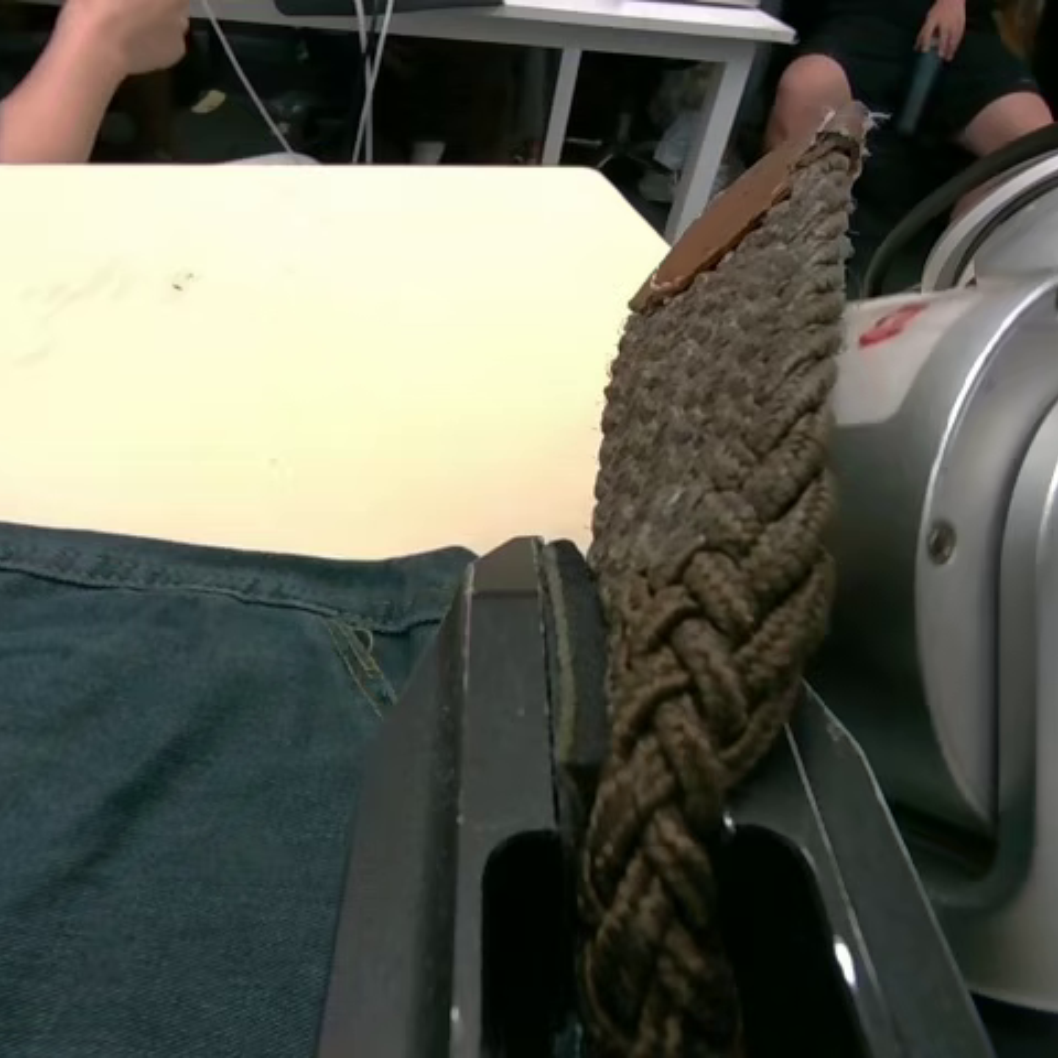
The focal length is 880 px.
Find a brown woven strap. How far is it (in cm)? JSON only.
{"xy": [710, 563], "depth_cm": 6.3}
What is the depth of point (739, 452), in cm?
6.8
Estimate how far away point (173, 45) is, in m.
0.788
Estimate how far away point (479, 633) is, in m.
0.071
